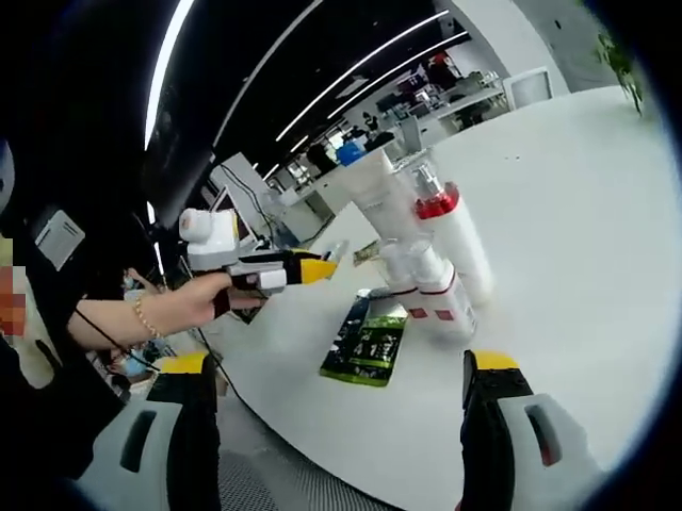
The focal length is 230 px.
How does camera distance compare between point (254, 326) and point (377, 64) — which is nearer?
point (254, 326)

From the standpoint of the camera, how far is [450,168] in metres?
0.562

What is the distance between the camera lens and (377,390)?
21.1cm

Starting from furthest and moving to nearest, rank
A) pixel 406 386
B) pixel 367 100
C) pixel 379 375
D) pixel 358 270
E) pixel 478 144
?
1. pixel 367 100
2. pixel 478 144
3. pixel 358 270
4. pixel 379 375
5. pixel 406 386

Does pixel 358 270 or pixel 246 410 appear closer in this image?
pixel 246 410

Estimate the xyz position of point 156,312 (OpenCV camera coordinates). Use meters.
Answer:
(-0.233, 0.072, 0.212)

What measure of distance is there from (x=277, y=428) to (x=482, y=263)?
0.324 metres

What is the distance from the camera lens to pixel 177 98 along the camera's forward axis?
0.449m

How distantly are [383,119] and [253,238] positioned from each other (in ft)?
16.721

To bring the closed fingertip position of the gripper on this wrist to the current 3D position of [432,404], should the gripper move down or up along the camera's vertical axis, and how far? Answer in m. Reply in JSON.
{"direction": "down", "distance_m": 0.080}

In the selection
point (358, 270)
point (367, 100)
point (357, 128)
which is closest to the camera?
point (358, 270)

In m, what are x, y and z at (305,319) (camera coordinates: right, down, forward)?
(-0.066, 0.128, 0.434)

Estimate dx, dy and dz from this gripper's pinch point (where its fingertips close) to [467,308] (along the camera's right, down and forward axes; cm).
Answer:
(10.3, -0.9, 4.4)

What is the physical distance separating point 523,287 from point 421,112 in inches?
168.42

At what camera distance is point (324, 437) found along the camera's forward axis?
0.628ft

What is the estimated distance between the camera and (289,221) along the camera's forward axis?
12.440 ft

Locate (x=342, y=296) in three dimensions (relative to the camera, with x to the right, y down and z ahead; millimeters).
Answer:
(8, 76, 418)

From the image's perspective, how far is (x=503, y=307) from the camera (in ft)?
0.599

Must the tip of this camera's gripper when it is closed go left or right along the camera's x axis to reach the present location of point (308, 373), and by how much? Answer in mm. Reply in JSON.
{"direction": "left", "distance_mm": 55}

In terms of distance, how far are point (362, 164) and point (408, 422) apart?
0.241 m

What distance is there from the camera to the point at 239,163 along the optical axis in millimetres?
3828

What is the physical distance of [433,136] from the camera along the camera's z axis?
1.908 meters

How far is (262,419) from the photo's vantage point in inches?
10.55

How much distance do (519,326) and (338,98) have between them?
5701mm

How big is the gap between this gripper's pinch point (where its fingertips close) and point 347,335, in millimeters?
193

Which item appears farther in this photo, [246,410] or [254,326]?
[254,326]

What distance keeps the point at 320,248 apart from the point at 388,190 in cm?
56.0
